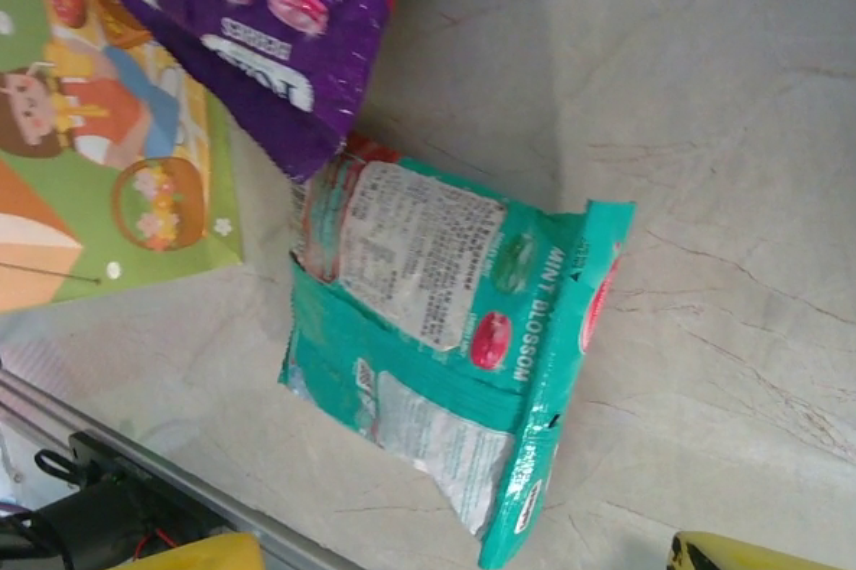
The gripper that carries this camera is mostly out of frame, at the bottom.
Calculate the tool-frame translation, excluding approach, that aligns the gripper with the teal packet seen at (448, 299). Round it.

0 centimeters left, then 1 centimeter up.

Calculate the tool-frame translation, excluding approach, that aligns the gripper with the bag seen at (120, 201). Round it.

13 centimeters left, then 3 centimeters up.

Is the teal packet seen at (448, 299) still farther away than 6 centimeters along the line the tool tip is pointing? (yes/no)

Yes.

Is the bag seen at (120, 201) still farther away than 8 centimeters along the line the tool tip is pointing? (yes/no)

Yes.

